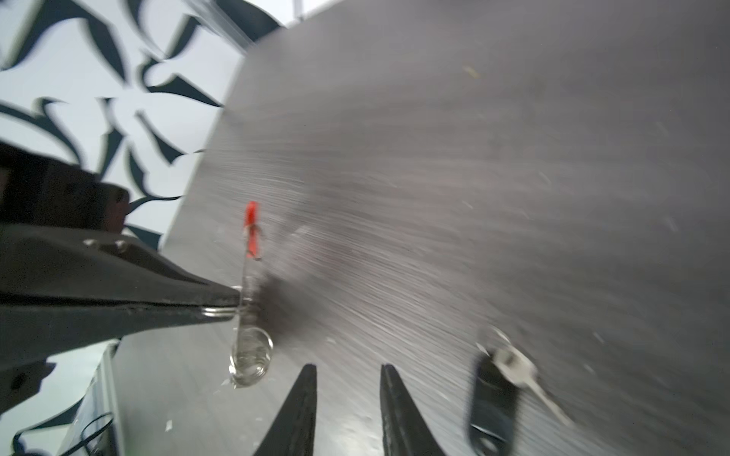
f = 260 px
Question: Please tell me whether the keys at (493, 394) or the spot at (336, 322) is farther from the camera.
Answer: The spot at (336, 322)

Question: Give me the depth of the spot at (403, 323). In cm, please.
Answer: 17.6 centimetres

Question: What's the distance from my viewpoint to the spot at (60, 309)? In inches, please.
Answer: 3.7 inches

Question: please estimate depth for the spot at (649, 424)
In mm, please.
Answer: 103 millimetres

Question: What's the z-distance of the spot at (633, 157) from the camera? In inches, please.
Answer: 5.1 inches

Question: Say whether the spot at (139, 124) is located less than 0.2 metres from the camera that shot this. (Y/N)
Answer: N

